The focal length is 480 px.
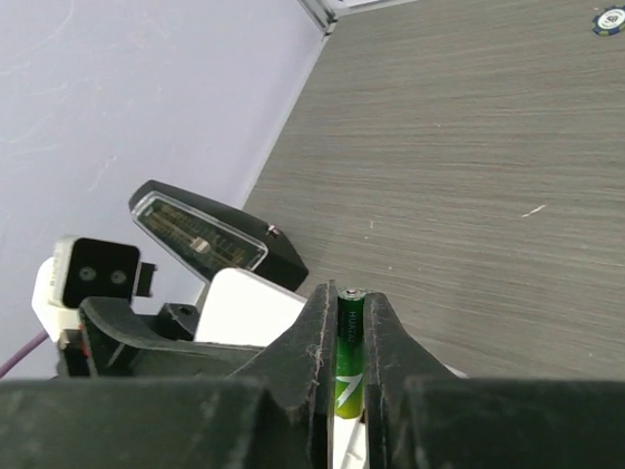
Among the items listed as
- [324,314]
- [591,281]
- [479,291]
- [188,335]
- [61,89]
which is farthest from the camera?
[61,89]

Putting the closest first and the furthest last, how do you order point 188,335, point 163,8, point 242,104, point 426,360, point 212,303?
point 426,360 < point 212,303 < point 188,335 < point 163,8 < point 242,104

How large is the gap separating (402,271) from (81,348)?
333 mm

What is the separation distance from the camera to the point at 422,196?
0.539 metres

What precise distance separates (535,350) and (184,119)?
57.3cm

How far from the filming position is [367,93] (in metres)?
0.685

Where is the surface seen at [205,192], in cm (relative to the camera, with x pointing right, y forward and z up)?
(-16.4, 77.2, 6.5)

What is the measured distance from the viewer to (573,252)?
0.405 m

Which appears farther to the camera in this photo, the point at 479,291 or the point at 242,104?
the point at 242,104

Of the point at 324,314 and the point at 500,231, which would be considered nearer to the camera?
the point at 324,314

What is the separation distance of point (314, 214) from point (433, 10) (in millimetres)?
343

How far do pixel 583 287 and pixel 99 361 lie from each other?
1.190ft

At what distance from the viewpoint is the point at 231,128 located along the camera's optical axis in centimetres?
78.7

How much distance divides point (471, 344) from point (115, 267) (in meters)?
0.302

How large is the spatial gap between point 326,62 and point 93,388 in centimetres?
80.3

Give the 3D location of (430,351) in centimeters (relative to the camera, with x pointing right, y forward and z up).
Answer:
(11.3, 44.8, -11.2)

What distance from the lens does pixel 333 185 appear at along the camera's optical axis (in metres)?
0.640

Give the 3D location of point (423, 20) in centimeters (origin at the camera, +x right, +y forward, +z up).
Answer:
(16.1, 68.4, 30.7)

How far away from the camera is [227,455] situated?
32 mm

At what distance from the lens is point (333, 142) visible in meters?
0.680

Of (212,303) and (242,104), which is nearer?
(212,303)

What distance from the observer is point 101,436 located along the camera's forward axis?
3.3 cm

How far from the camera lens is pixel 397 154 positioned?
59.4cm
